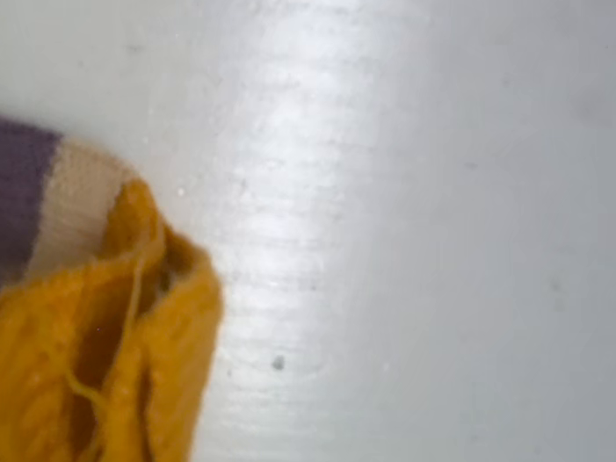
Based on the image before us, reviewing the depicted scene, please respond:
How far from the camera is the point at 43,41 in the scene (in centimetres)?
8.0

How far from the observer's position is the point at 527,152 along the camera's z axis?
115 mm

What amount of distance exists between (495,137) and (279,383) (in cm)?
5.2

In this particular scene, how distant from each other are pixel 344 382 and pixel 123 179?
2.08 inches

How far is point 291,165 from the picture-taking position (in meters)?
0.099

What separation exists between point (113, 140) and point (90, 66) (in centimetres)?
1.1

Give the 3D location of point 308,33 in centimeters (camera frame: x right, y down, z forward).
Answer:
(-0.1, -2.8, 9.5)

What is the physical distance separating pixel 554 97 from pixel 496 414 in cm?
5.4

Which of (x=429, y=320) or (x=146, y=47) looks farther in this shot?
(x=429, y=320)

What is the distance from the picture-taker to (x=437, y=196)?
110 millimetres

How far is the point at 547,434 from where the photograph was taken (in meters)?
0.130

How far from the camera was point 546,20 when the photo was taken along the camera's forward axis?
0.110m

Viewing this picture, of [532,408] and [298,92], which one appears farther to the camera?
[532,408]

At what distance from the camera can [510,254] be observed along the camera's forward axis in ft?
0.387

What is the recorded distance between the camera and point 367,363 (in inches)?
4.42

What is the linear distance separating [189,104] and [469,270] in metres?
0.057

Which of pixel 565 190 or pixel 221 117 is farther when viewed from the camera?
pixel 565 190

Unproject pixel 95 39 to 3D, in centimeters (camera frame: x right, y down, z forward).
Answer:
(-3.1, -2.7, 8.3)

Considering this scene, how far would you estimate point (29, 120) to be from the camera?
8.1 centimetres

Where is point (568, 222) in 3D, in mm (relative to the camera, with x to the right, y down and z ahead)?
(42, -1, 121)
